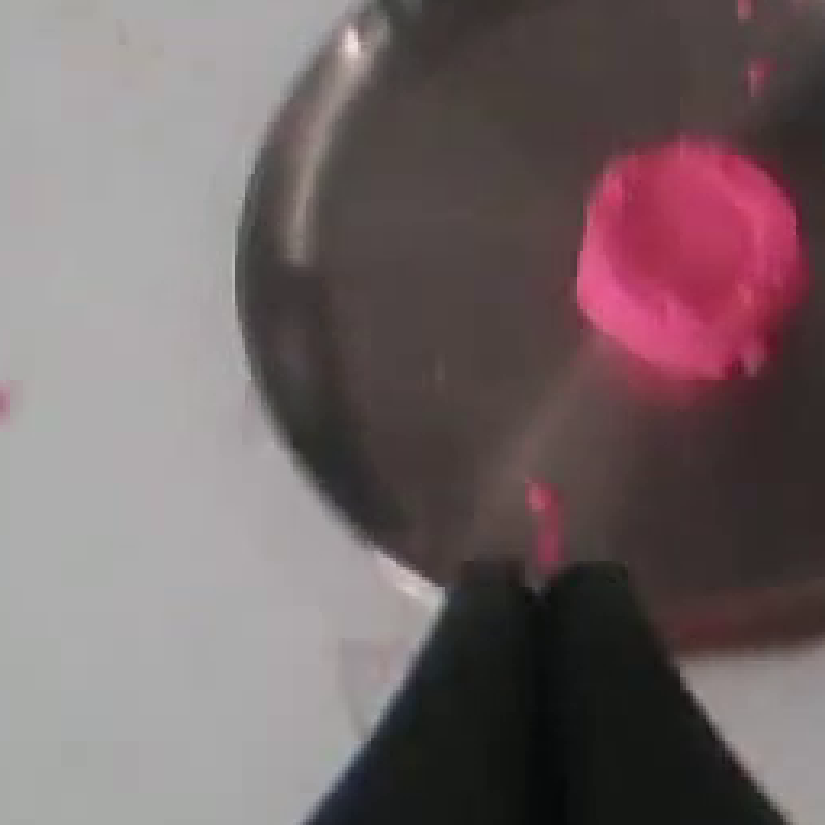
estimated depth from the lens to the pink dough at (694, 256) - 46.4 cm
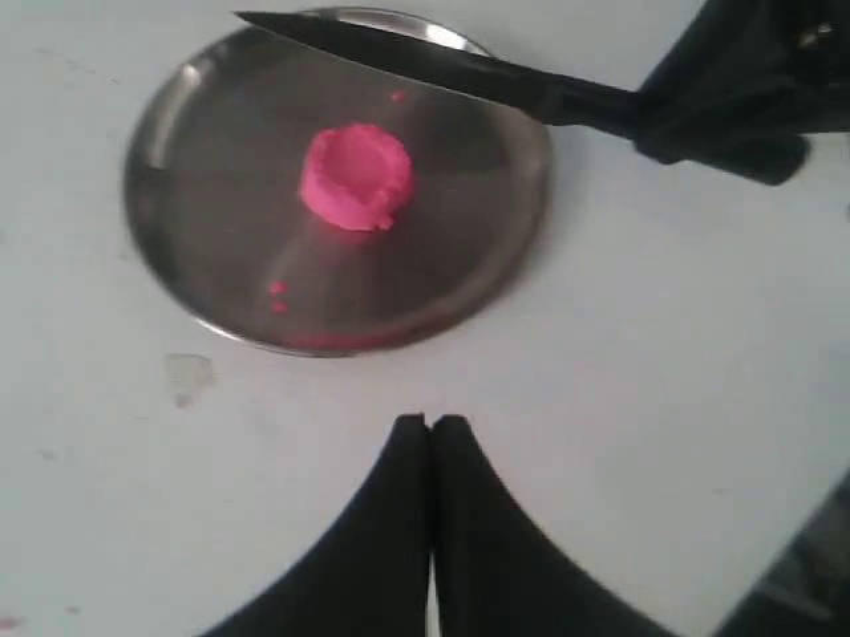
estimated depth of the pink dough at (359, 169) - 39.7 cm
